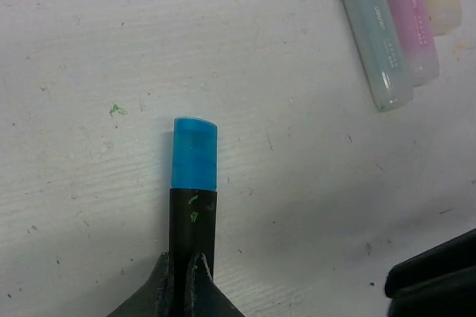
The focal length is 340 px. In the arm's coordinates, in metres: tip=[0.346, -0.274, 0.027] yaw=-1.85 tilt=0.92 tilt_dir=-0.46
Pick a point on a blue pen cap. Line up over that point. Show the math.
Blue pen cap: at (194, 158)
Spot straight below the gripper: (181, 257)
Offset right in the image: about 0.002 m
Offset up in the image: about 0.044 m
Image right, in the arm's axes = (cos(yaw), sin(yaw)) = (cos(-1.85), sin(-1.85)) = (-0.276, -0.961)
Image up, in the arm's axes = (-sin(yaw), cos(yaw)) = (0.961, -0.276)
Move = offset right * image right + offset up * image up = 0.002 * (-0.276, -0.961) + 0.044 * (0.961, -0.276) = (0.042, -0.014) m
New position = tip + move = (0.346, -0.274) + (0.042, -0.014) = (0.388, -0.288) m
Length of the move = sqrt(0.042^2 + (-0.014)^2) = 0.044 m
Already lined up (within 0.02 m)? 0.044 >= 0.02, so no
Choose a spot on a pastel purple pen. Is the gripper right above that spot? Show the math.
Pastel purple pen: at (417, 33)
Spot straight below the gripper: (181, 257)
Offset right in the image: about 0.138 m
Offset up in the image: about 0.128 m
Image right, in the arm's axes = (cos(yaw), sin(yaw)) = (cos(-1.85), sin(-1.85)) = (-0.276, -0.961)
Image up, in the arm's axes = (-sin(yaw), cos(yaw)) = (0.961, -0.276)
Move = offset right * image right + offset up * image up = 0.138 * (-0.276, -0.961) + 0.128 * (0.961, -0.276) = (0.085, -0.168) m
New position = tip + move = (0.346, -0.274) + (0.085, -0.168) = (0.431, -0.442) m
Length of the move = sqrt(0.085^2 + (-0.168)^2) = 0.188 m
Lined up (within 0.02 m)? 0.188 >= 0.02, so no
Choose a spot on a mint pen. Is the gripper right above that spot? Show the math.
Mint pen: at (384, 64)
Spot straight below the gripper: (181, 257)
Offset right in the image: about 0.114 m
Offset up in the image: about 0.107 m
Image right, in the arm's axes = (cos(yaw), sin(yaw)) = (cos(-1.85), sin(-1.85)) = (-0.276, -0.961)
Image up, in the arm's axes = (-sin(yaw), cos(yaw)) = (0.961, -0.276)
Move = offset right * image right + offset up * image up = 0.114 * (-0.276, -0.961) + 0.107 * (0.961, -0.276) = (0.071, -0.139) m
New position = tip + move = (0.346, -0.274) + (0.071, -0.139) = (0.417, -0.413) m
Length of the move = sqrt(0.071^2 + (-0.139)^2) = 0.156 m
Lined up (within 0.02 m)? 0.156 >= 0.02, so no
